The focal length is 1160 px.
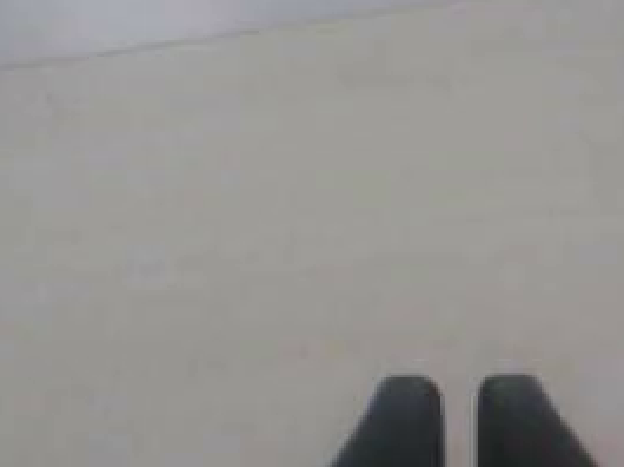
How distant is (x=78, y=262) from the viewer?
1.701 ft

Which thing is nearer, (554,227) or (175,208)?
(554,227)

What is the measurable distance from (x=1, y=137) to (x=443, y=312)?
12.07 inches

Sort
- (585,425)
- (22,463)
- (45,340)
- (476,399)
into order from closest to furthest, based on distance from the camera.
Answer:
1. (476,399)
2. (585,425)
3. (22,463)
4. (45,340)

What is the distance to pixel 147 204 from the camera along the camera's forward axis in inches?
21.55

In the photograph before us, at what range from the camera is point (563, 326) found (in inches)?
16.10

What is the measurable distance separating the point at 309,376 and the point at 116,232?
0.15 m

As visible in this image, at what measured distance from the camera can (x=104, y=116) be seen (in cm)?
63.5

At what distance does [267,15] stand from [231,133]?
0.364 ft

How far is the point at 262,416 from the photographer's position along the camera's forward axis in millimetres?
410

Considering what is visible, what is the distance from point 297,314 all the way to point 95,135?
0.699 feet

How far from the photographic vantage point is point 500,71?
58.1 centimetres

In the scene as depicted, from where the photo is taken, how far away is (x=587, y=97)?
53.9 centimetres

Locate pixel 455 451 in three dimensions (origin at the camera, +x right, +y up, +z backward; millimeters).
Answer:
(14, -21, -110)

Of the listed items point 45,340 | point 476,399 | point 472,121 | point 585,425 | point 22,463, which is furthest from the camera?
point 472,121

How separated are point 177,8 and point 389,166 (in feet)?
0.68

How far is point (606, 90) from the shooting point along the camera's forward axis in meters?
0.54

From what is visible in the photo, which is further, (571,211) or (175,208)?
(175,208)

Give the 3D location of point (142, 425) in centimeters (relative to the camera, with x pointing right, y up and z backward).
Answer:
(-5.8, -6.7, -42.2)

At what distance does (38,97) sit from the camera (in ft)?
2.21

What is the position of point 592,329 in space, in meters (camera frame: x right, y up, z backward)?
(0.099, -0.034, -0.405)

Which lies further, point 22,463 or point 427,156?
point 427,156
